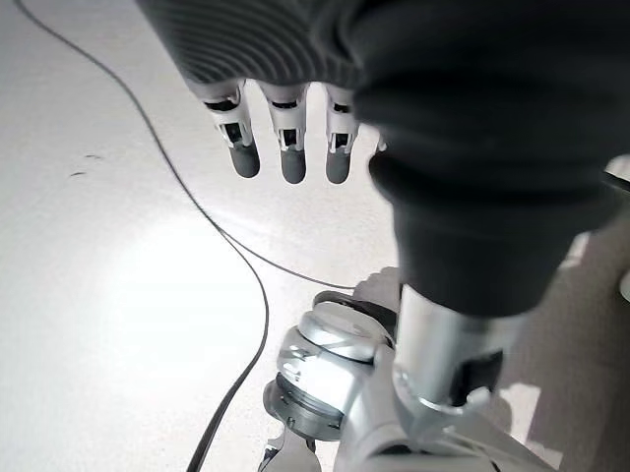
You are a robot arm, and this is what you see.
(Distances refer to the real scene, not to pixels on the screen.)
Point 60,278 lies at a distance from point 597,259 of about 1.143 m.
From where the picture was taken, point 138,334 is about 0.656 m away.
From where the picture was taken, point 85,449 is about 0.642 m away.
The distance from the camera to point 282,266 comes out to 0.653 m.
The camera sees point 217,344 at a depth of 0.644 m.
